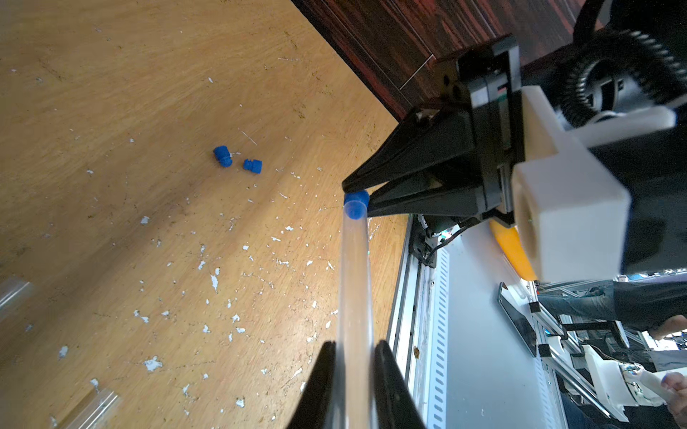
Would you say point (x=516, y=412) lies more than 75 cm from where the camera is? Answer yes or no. No
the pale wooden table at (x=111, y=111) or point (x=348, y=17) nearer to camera The pale wooden table at (x=111, y=111) is closer to the camera.
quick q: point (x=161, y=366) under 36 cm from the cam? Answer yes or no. Yes
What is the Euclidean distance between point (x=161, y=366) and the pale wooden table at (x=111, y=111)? Somewhere around 23.6 cm.
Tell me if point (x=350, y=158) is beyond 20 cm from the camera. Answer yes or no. Yes
